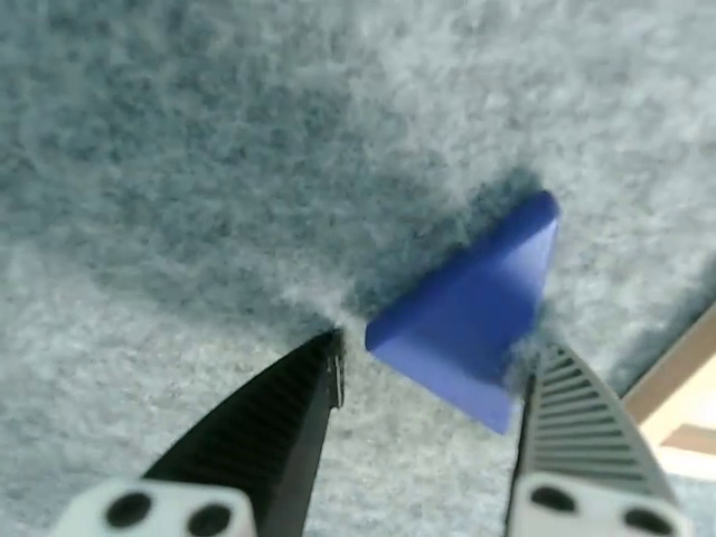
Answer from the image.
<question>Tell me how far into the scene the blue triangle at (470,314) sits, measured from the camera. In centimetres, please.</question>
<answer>12.2</answer>
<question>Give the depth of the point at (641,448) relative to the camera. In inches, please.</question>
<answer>3.3</answer>
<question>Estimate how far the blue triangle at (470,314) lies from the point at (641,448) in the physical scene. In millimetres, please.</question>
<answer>47</answer>
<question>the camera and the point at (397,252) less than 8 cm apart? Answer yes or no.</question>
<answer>No.</answer>
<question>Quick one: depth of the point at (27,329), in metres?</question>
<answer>0.136</answer>
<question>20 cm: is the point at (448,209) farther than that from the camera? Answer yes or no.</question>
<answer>No.</answer>
